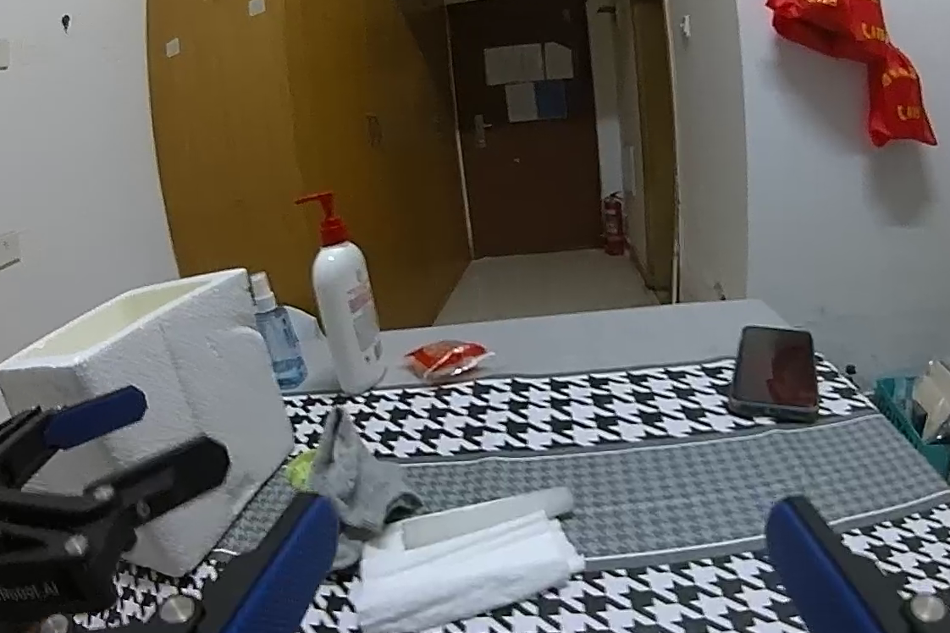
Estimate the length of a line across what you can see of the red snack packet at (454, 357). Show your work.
Actual span ≈ 8.6 cm
Opposite edges: (407, 369), (487, 349)
Span in pixels = √((487 - 407)² + (369 - 349)²) = 82 px
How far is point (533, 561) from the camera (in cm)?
26.4
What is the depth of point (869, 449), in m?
0.33
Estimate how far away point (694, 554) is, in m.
0.27
